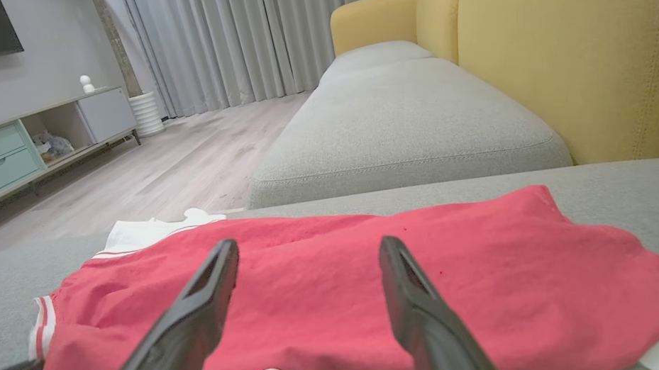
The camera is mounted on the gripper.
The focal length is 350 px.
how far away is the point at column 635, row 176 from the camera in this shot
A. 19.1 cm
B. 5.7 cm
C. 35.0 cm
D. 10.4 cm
C. 35.0 cm

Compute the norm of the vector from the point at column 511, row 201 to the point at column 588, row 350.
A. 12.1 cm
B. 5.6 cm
A. 12.1 cm

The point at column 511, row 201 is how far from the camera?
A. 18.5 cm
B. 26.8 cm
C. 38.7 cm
B. 26.8 cm

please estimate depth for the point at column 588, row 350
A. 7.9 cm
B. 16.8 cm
B. 16.8 cm

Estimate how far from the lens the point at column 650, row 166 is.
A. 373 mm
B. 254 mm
A. 373 mm

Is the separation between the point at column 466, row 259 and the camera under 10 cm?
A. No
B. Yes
A. No

